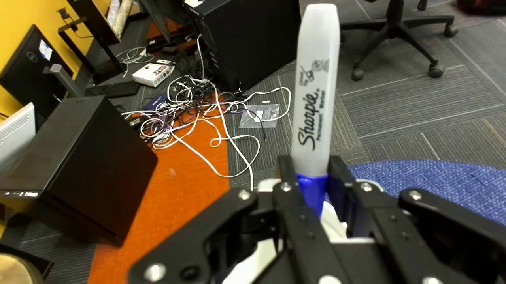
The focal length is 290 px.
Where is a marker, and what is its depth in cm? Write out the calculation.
Location: (320, 30)
Edges: (293, 106), (333, 110)
Size in the image = sqrt((333 - 293)^2 + (110 - 106)^2) = 40 px
Actual size: about 2.0 cm
Depth = focal length * actual size / size in the image = 290 * 2.0 / 40 = 14.5 cm
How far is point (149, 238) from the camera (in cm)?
113.0
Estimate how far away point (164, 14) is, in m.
1.74
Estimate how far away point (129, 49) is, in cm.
206.1
